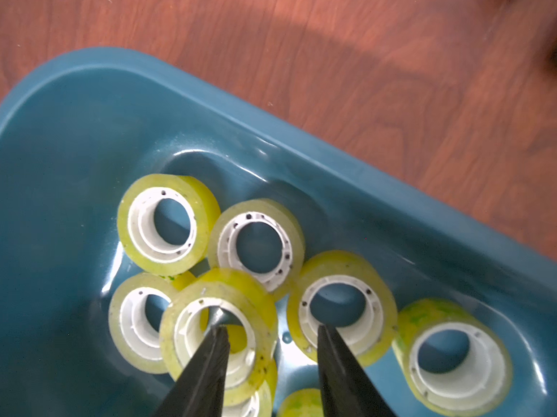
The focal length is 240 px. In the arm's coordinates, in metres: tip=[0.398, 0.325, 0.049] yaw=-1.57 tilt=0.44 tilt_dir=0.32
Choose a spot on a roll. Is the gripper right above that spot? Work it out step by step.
Roll: at (235, 281)
Where the gripper would land: (282, 329)
Offset right in the image ≈ -0.019 m
Offset up in the image ≈ 0.020 m
Image right, in the arm's axes = (cos(yaw), sin(yaw)) = (cos(-1.57), sin(-1.57)) = (0.001, -1.000)
Image up, in the arm's axes = (-sin(yaw), cos(yaw)) = (1.000, 0.001)
Move = offset right × image right + offset up × image up = -0.019 × (0.001, -1.000) + 0.020 × (1.000, 0.001) = (0.020, 0.019) m
Target = tip + move = (0.398, 0.325) + (0.020, 0.019) = (0.418, 0.344) m
Distance to move = √(0.020² + 0.019²) = 0.028 m
Lined up (within 0.02 m)? 0.028 ≥ 0.02, so no
